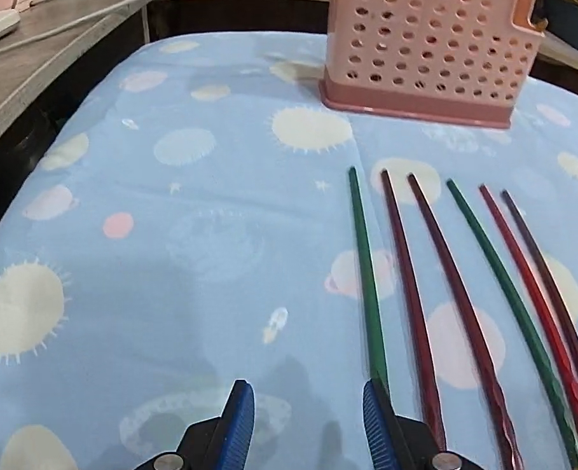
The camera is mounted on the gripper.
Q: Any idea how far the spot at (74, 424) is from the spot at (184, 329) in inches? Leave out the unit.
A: 2.8
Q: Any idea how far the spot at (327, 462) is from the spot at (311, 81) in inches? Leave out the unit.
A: 12.6
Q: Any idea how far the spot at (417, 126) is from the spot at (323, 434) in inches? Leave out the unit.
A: 10.2
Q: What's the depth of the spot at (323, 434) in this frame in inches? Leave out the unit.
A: 5.8
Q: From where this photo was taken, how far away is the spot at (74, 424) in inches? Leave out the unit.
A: 5.6
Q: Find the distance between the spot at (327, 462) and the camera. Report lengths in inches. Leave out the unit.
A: 5.5
